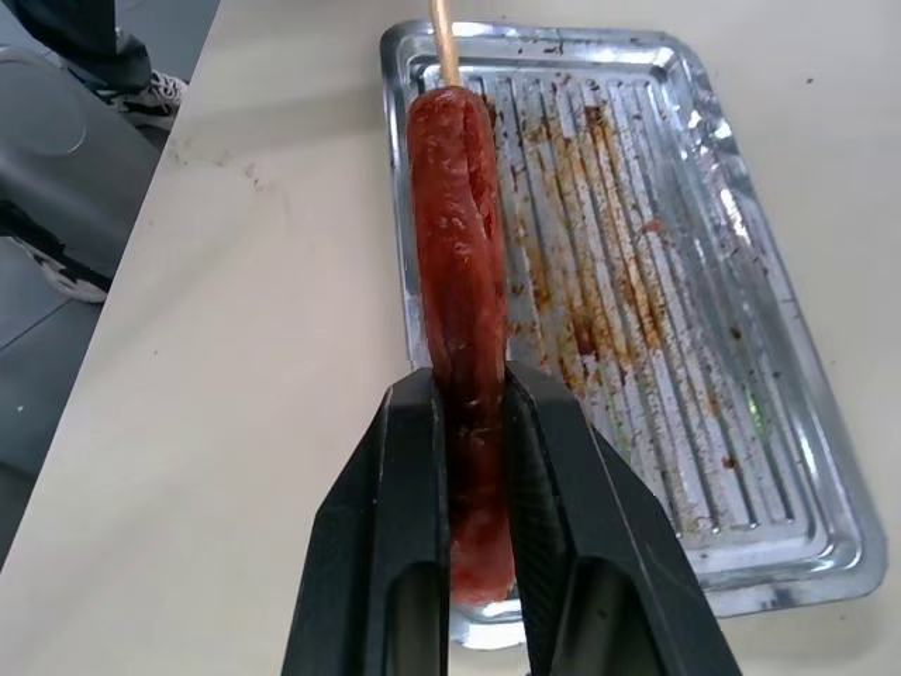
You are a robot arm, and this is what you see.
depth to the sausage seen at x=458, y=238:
3.6 inches
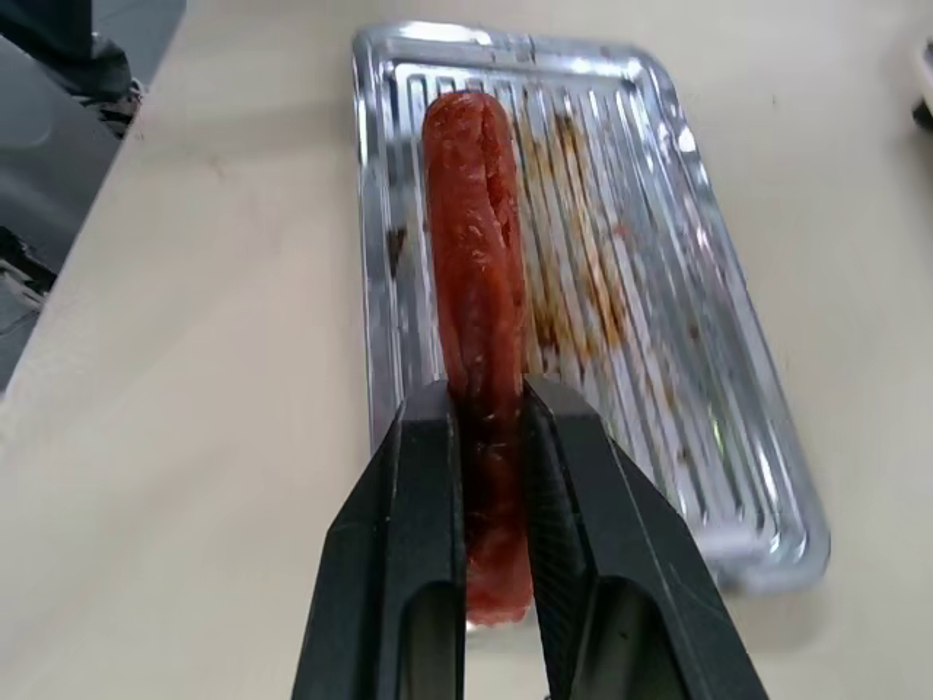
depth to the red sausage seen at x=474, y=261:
3.5 inches
